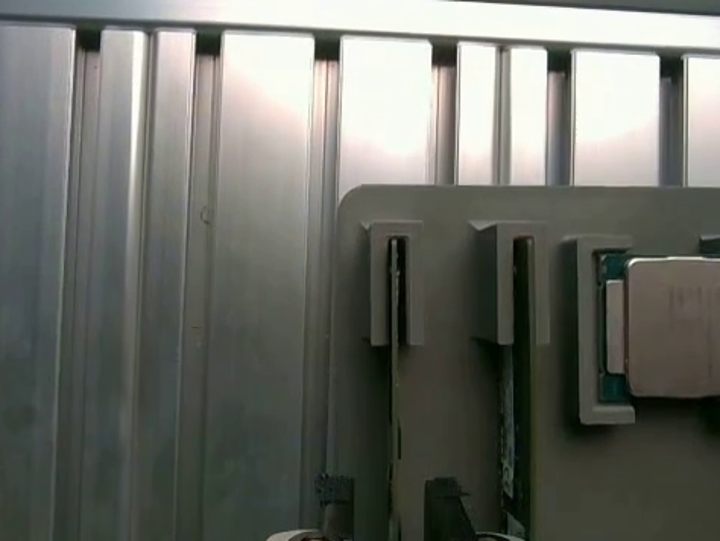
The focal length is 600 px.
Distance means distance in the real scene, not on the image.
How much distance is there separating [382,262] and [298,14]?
0.09 metres

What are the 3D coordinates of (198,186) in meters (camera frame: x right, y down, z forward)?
(-0.054, -0.028, 0.199)

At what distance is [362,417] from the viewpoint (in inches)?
7.55

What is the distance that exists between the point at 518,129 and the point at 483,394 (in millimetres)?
90

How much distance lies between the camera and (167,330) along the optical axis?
0.20 meters

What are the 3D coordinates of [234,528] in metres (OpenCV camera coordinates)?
(-0.041, 0.084, 0.193)

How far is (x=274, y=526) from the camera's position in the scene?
0.635 feet

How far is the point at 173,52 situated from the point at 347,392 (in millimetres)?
127

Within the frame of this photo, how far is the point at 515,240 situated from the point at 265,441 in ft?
0.34

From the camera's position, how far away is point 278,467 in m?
0.20

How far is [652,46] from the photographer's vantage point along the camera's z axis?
0.679 feet

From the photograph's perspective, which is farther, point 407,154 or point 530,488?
point 407,154

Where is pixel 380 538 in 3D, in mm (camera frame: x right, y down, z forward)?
(6, 85, 189)

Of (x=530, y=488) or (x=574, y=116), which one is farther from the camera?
(x=574, y=116)

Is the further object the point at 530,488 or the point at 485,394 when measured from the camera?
the point at 485,394

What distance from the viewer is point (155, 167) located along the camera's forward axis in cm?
19.8

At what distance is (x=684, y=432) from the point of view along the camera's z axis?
19.3 cm

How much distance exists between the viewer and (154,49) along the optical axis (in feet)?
0.65

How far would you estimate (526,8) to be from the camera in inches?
8.10

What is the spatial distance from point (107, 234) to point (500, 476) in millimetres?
149

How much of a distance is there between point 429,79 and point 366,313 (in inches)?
3.25
